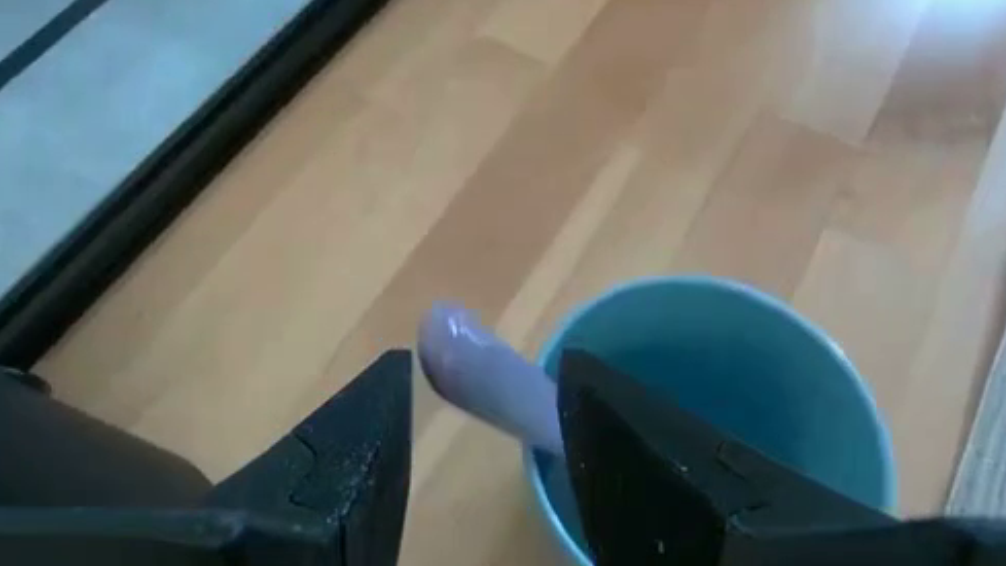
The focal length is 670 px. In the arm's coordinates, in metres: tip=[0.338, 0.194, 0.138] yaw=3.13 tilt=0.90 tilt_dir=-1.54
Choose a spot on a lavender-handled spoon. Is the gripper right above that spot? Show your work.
Lavender-handled spoon: pixel (465, 359)
Going straight down, the gripper lands at: (483, 377)
Gap right in the image ≈ -0.003 m
Gap up in the image ≈ 0.002 m
Image right, in the arm's axes = (cos(yaw), sin(yaw)) = (cos(3.13), sin(3.13)) = (-1.000, 0.012)
Image up, in the arm's axes = (-sin(yaw), cos(yaw)) = (-0.012, -1.000)
Move = gap right × image right + gap up × image up = -0.003 × (-1.000, 0.012) + 0.002 × (-0.012, -1.000) = (0.003, -0.002) m
Target = tip + move = (0.338, 0.194) + (0.003, -0.002) = (0.341, 0.192) m
Length of the move = √(0.003² + (-0.002)²) = 0.004 m
Lined up (within 0.02 m)? 0.004 < 0.02, so yes
